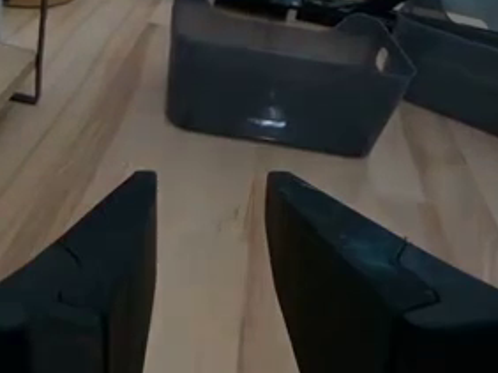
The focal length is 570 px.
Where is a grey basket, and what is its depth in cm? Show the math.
Location: (274, 82)
Edges: (170, 53), (401, 96)
Size in pixels = √((401 - 170)² + (96 - 53)²) = 235 px
True size ≈ 18.6 cm
Distance = focal length × true size / size in pixels = 570 × 18.6 / 235 = 45.1 cm
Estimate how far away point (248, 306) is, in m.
0.33
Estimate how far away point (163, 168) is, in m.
0.43
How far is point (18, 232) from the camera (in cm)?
34.6
